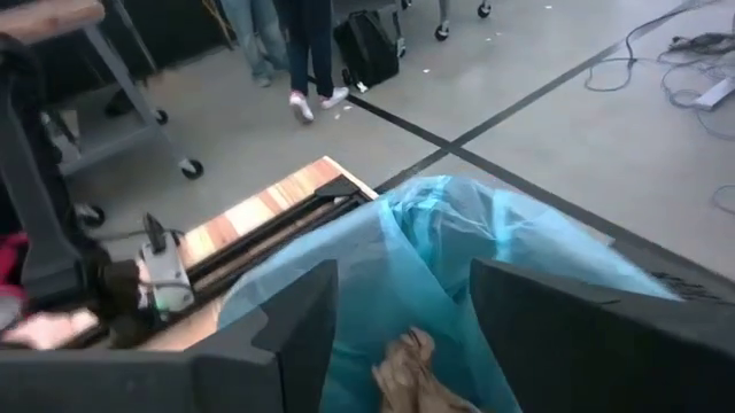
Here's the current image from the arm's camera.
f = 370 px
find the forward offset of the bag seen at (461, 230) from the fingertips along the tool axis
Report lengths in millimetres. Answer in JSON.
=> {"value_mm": 119}
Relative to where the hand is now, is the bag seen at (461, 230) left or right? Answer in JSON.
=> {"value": "right"}
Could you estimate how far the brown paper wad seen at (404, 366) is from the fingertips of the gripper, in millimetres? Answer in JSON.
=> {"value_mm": 183}
